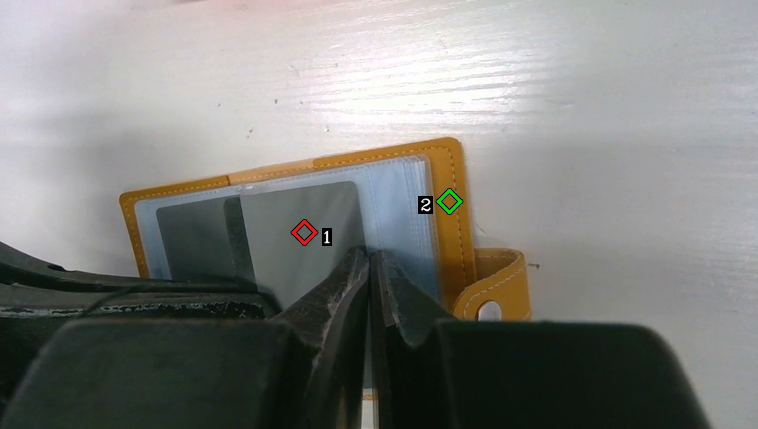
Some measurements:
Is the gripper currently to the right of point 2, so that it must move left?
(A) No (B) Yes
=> (A)
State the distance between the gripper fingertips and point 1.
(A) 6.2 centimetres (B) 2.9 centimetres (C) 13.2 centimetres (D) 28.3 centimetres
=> (B)
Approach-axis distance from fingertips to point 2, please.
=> 1.1 centimetres
